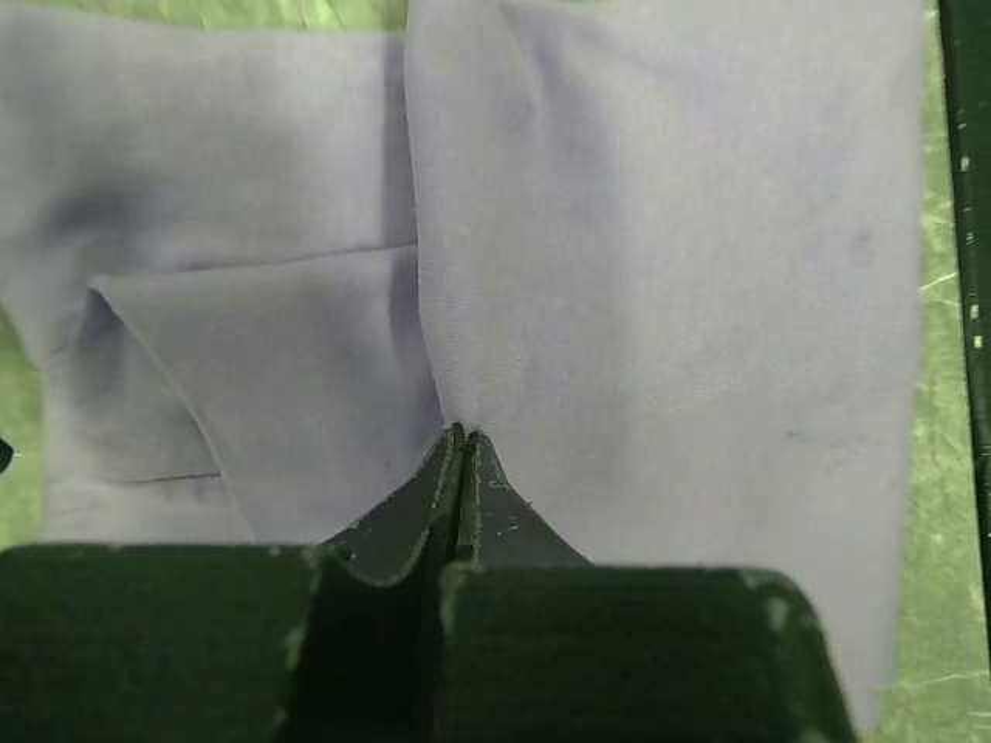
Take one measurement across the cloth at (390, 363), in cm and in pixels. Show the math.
Real size ~ 29.5 cm
Edge pixels: (37, 363), (915, 363)
Size in the image = 915 - 37 = 878 px
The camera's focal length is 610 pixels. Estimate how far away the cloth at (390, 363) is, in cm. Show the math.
Distance from the camera = focal length * real size / size in the image = 610 * 29.5 / 878 = 20.5 cm
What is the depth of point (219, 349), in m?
0.183
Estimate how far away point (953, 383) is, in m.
0.221
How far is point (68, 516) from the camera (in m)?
0.183
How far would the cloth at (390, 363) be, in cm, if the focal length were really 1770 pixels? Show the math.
Distance from the camera = focal length * real size / size in the image = 1770 * 29.5 / 878 = 59.5 cm
